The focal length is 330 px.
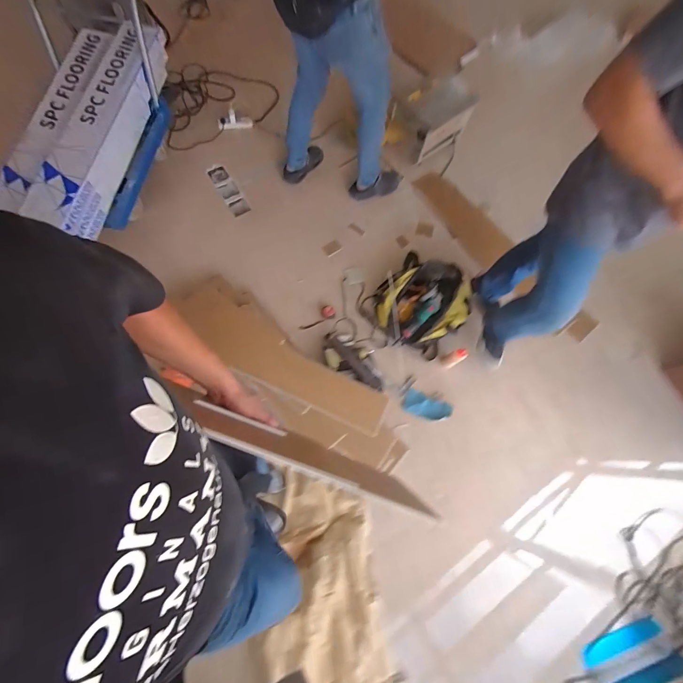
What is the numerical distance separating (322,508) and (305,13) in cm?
184.3

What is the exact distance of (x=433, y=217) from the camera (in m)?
1.96

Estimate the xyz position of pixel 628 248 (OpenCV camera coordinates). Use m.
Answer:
(0.825, -0.268, 0.957)

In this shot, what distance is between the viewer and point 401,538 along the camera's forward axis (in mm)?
1460

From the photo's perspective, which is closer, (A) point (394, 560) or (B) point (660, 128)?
(B) point (660, 128)

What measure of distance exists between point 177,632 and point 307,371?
127.0 centimetres

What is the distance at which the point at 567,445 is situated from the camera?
58.69 inches

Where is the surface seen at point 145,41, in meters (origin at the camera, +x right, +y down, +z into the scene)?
(-0.966, -1.483, 1.644)

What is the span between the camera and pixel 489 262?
186.2cm

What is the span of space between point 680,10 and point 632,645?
2134 mm

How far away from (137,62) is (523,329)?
7.467 ft

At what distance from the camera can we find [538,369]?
1682 millimetres

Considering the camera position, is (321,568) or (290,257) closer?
(321,568)

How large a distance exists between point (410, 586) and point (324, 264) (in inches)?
63.65

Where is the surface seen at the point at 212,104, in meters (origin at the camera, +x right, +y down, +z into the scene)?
(-0.846, -1.554, 2.184)

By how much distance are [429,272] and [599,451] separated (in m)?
1.11

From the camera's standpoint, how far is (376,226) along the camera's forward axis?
1.94 metres

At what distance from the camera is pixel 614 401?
4.830 ft

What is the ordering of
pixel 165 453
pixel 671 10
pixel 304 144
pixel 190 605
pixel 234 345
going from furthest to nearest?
1. pixel 304 144
2. pixel 234 345
3. pixel 671 10
4. pixel 190 605
5. pixel 165 453

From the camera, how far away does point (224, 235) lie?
6.241 feet

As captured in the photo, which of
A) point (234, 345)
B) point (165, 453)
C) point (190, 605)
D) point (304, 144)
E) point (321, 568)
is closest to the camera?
point (165, 453)

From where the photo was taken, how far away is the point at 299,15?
1111 millimetres

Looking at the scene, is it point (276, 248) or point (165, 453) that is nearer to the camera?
point (165, 453)
